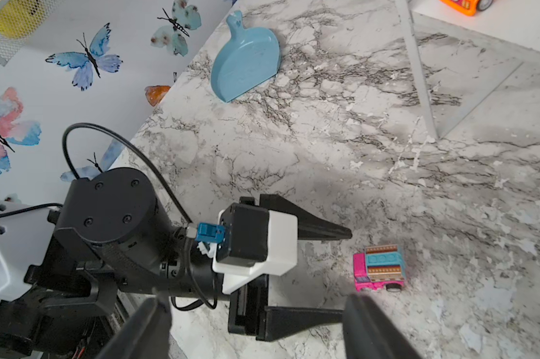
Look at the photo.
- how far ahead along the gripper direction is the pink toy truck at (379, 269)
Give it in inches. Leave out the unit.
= 5.5
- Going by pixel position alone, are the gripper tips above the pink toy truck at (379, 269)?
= no
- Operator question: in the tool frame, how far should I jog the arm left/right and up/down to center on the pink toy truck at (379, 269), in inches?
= 4.4 right, 5.3 down
